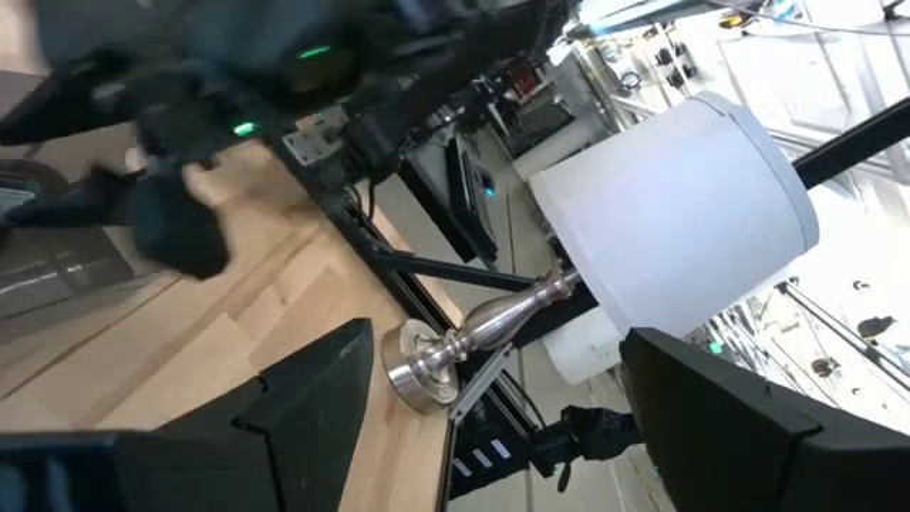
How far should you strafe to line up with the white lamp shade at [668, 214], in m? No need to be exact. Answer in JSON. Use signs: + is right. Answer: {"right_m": 0.19}
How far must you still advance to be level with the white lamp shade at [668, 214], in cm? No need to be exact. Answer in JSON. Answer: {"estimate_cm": 32}
